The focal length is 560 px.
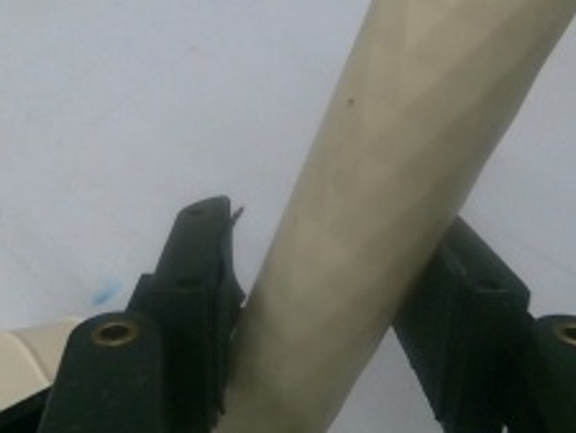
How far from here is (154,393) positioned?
5.9 centimetres

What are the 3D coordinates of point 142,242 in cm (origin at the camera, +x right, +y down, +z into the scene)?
(-5.8, 1.0, 21.9)

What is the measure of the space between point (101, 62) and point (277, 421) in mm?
236

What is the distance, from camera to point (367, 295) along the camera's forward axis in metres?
0.083

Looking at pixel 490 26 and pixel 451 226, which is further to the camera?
pixel 451 226

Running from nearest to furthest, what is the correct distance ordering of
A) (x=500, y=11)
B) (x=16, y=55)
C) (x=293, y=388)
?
1. (x=500, y=11)
2. (x=293, y=388)
3. (x=16, y=55)

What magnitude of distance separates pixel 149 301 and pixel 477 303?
0.044m

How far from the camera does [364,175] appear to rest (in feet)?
0.247

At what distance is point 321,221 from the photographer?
7.9 centimetres

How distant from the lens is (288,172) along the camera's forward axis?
0.774 ft

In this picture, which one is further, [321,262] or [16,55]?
[16,55]

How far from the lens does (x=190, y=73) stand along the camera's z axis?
272 mm

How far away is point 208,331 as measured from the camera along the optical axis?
0.076m

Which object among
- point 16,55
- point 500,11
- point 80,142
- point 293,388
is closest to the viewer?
point 500,11

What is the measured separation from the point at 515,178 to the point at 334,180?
0.582 feet

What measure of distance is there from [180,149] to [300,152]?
5.3 cm

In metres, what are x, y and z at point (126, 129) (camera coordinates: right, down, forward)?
(-0.074, -0.040, 0.253)

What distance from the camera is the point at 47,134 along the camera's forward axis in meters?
0.252

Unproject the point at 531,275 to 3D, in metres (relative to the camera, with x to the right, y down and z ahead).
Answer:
(0.089, 0.022, 0.207)

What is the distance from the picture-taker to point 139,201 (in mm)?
230

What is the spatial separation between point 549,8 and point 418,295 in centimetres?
4.5

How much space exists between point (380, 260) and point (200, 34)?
0.781 ft
